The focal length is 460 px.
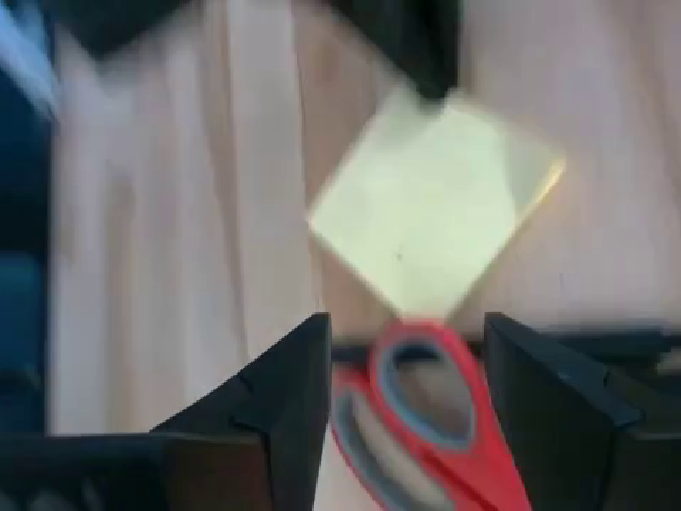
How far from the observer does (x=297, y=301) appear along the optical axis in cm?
21.2

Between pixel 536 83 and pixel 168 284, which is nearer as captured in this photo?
pixel 536 83

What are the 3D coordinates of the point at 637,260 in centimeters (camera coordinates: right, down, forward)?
(9.1, 0.2, 13.6)

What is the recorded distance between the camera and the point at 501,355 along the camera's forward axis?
3.69 inches

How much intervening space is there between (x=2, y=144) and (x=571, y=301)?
1.405ft

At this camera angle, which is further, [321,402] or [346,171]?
[346,171]

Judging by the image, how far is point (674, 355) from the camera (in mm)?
128

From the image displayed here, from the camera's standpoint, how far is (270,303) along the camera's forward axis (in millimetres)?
221

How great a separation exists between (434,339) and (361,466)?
0.193ft

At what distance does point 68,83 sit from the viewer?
364mm

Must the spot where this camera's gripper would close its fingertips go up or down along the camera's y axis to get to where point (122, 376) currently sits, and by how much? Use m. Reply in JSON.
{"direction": "down", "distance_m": 0.052}

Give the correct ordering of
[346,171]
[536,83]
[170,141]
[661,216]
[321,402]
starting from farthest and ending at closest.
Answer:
[170,141] > [346,171] > [536,83] > [661,216] > [321,402]

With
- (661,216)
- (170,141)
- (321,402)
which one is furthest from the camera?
(170,141)

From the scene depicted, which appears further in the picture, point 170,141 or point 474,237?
point 170,141

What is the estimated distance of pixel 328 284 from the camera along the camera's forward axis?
0.20 m

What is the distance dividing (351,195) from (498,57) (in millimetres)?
79

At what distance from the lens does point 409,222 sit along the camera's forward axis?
18.3 centimetres

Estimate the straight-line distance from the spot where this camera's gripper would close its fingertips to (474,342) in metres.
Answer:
0.06

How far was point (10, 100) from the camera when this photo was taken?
1.274ft

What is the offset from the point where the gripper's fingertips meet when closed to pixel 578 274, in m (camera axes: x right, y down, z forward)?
(0.059, -0.013, 0.038)

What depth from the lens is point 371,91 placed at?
201mm

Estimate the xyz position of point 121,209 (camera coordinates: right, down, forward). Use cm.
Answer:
(-13.7, -2.9, 30.3)

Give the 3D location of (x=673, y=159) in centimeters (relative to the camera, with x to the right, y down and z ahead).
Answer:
(10.1, -2.9, 13.3)

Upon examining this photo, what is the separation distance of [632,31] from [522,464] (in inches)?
5.52

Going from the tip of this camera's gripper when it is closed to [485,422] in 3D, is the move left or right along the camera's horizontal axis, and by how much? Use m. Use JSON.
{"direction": "right", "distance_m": 0.030}

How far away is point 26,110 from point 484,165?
377mm

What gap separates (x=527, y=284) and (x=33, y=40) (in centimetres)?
39.5
